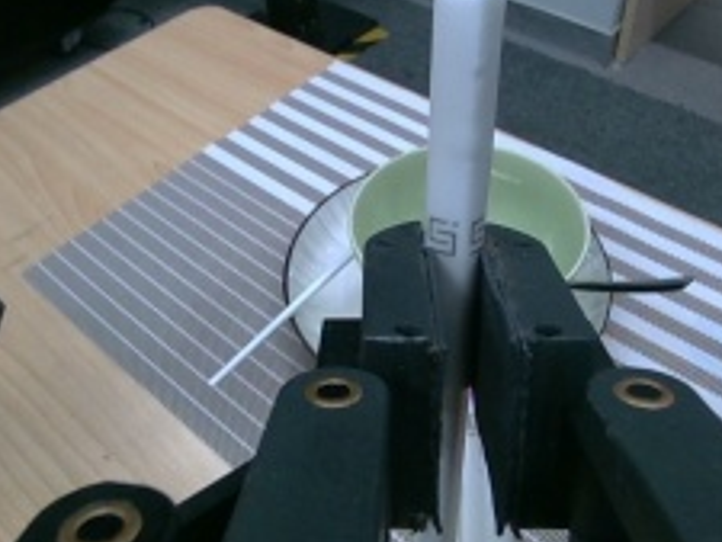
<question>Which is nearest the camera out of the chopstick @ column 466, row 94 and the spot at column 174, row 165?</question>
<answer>The chopstick @ column 466, row 94 is nearer.</answer>
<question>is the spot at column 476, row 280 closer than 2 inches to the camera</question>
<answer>no</answer>
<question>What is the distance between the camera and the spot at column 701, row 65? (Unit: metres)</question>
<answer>The depth is 1.513 metres.</answer>
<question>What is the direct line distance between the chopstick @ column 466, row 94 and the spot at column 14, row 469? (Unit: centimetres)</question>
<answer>Roughly 35.8 centimetres.</answer>
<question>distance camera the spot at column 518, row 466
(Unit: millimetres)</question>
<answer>It's 79 millimetres away.</answer>
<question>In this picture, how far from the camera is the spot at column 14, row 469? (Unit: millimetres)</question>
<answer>That's 364 millimetres.</answer>
